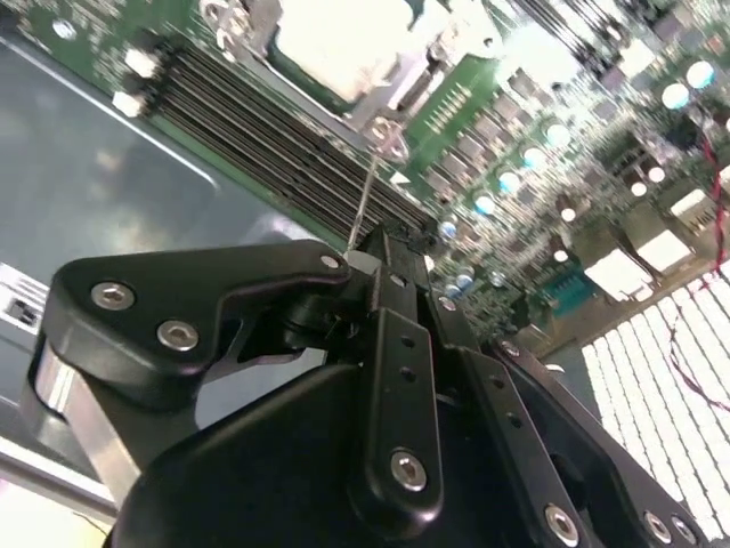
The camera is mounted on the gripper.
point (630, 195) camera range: 196 mm
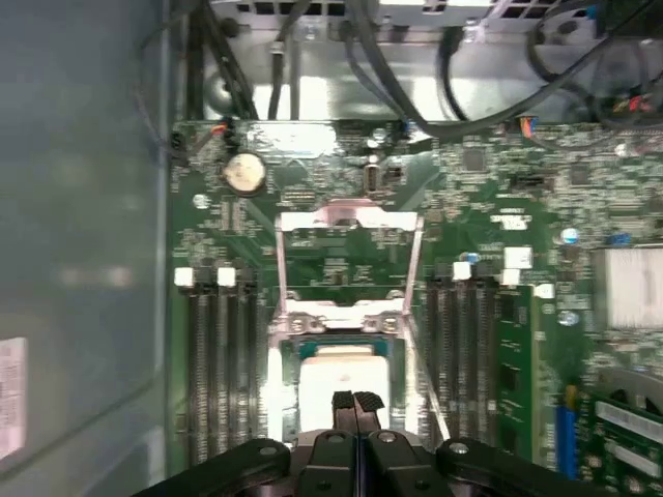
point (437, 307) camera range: 215 mm
